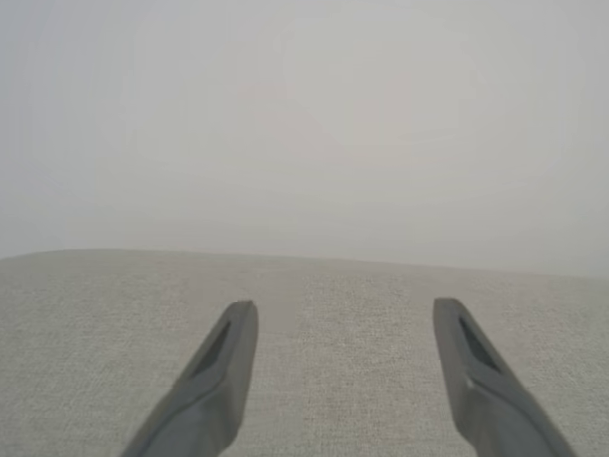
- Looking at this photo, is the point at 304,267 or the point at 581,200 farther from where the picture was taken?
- the point at 581,200
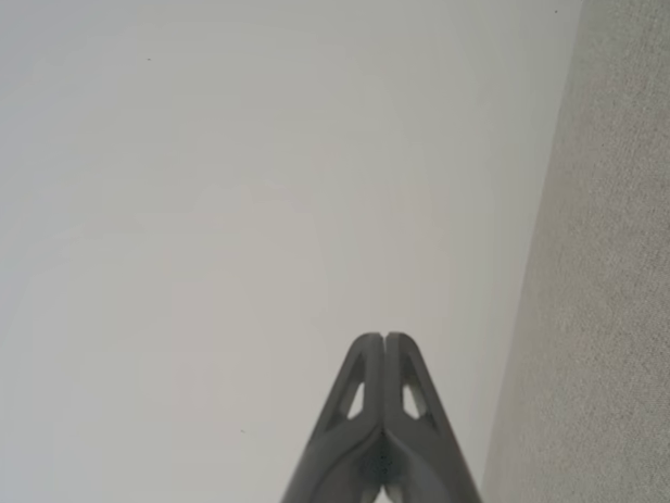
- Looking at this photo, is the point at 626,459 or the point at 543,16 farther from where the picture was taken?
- the point at 543,16
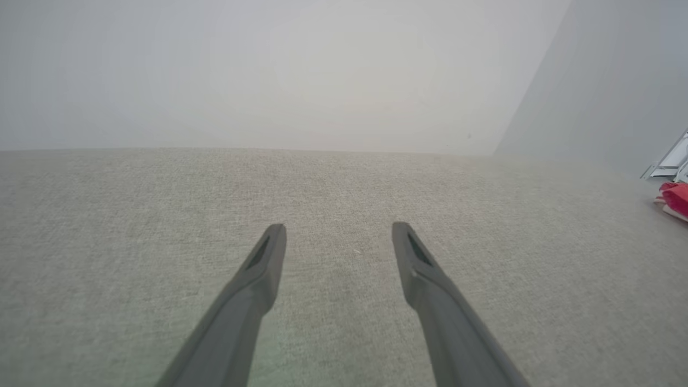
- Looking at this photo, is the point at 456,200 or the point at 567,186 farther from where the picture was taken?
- the point at 567,186
